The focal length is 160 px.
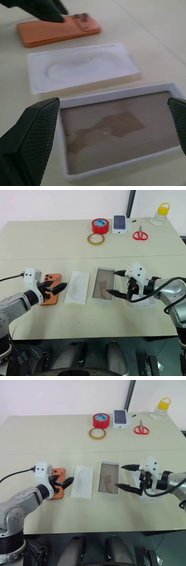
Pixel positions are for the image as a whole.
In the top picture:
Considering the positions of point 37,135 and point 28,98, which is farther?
point 28,98

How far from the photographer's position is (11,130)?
0.211ft

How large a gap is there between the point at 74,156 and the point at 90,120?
0.163 ft

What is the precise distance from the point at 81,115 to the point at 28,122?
5.84 inches

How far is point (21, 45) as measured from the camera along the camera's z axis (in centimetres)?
31.1

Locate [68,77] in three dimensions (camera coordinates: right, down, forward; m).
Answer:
(-0.040, -0.026, 0.261)

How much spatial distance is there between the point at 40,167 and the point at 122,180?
4.83 inches

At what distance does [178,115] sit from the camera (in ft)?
0.29

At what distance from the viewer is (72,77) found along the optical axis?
0.26 meters

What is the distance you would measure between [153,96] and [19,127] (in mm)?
213

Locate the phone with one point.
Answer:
[58,29]

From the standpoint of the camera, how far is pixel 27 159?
61 mm

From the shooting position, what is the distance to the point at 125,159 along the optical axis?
17.8cm

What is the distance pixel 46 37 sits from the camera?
30.7cm

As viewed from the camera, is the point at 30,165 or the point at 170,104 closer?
the point at 30,165

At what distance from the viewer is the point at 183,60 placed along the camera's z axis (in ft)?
1.02

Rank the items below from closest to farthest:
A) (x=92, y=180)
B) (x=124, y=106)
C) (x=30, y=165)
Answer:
(x=30, y=165) < (x=92, y=180) < (x=124, y=106)

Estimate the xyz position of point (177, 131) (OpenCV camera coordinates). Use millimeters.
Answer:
(49, 22, 90)
